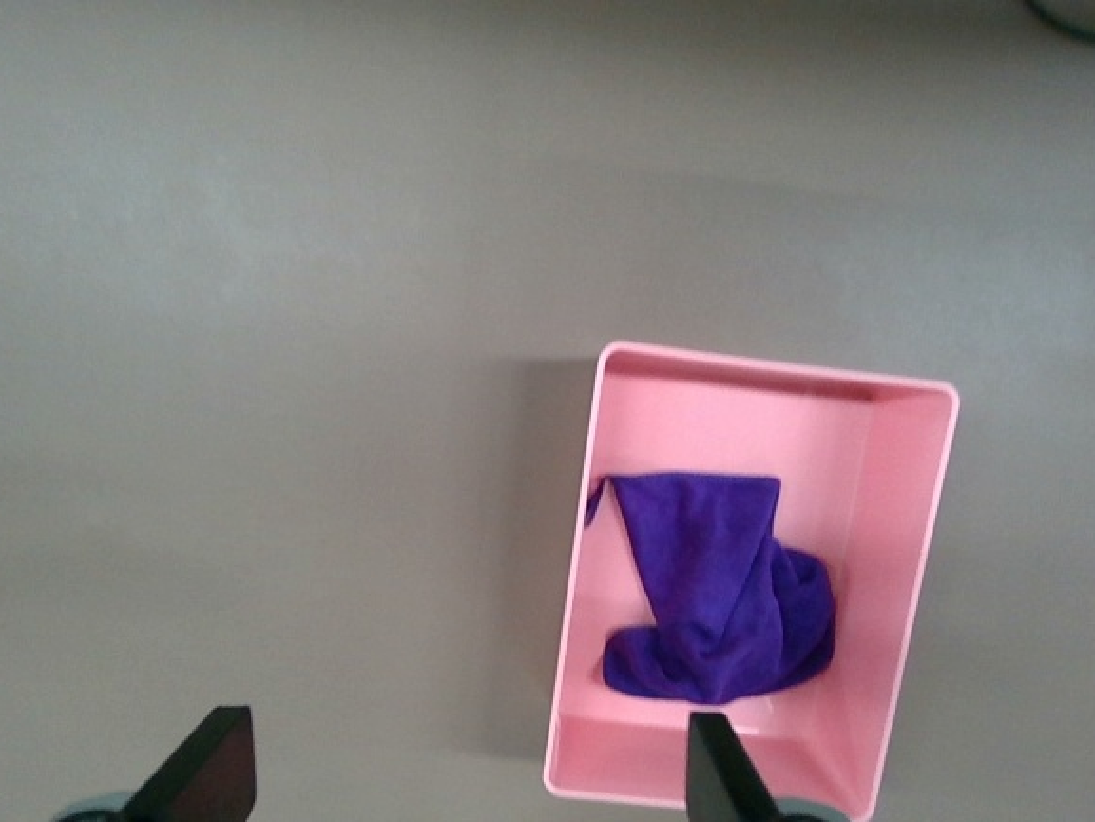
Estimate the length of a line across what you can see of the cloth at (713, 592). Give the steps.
Physical size ≈ 18.0 cm
Edge pixels: (700, 474), (726, 702)
Size in pixels = √((726 − 700)² + (702 − 474)²) = 229 px
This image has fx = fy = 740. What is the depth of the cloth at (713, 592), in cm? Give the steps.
Depth = focal length × physical size ÷ size in pixels = 740 × 18.0 ÷ 229 = 58.2 cm
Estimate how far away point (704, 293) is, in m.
0.570
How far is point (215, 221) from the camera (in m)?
0.561
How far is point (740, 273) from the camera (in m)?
0.568
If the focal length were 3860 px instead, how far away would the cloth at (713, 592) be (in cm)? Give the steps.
Depth = focal length × physical size ÷ size in pixels = 3860 × 18.0 ÷ 229 = 303.4 cm
